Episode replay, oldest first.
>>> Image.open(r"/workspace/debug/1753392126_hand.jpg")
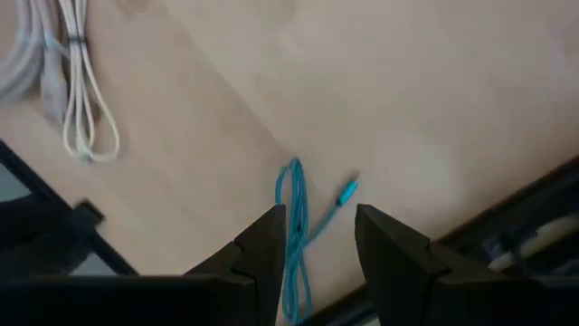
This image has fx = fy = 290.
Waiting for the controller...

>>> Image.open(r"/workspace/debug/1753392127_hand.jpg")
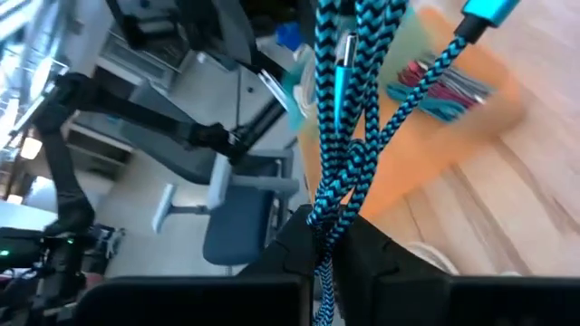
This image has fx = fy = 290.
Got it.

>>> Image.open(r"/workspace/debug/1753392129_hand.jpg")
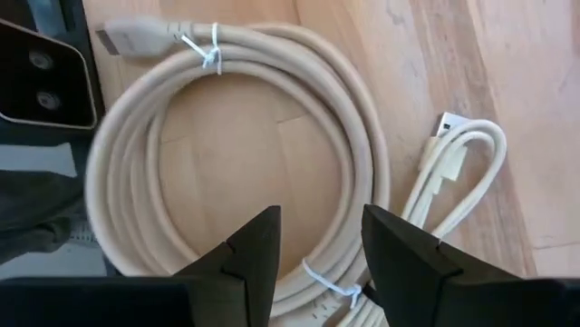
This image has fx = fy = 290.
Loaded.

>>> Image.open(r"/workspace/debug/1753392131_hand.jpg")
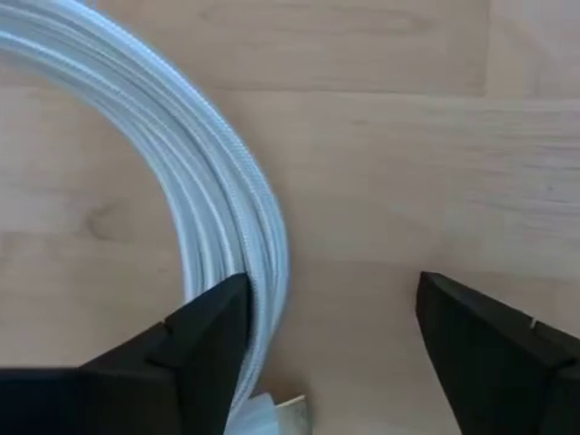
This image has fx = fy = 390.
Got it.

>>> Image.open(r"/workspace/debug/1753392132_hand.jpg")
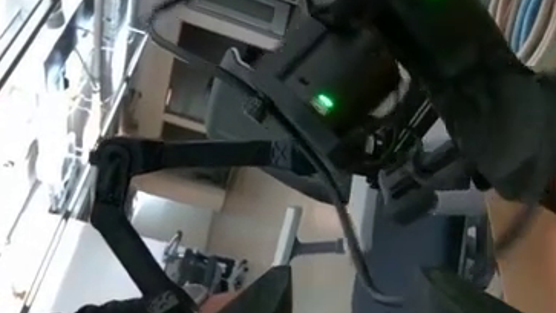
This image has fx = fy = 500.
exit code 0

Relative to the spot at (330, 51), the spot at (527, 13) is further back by 0.16 metres.
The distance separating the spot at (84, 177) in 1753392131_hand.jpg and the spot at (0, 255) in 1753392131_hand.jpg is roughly 0.04 metres.
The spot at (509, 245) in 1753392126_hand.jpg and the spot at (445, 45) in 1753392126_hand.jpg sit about 0.16 metres from each other.
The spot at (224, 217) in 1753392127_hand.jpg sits 1.34 metres from the camera.
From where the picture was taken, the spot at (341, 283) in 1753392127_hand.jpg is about 0.08 metres away.
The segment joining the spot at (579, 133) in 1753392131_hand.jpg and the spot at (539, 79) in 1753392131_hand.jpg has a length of 0.02 metres.
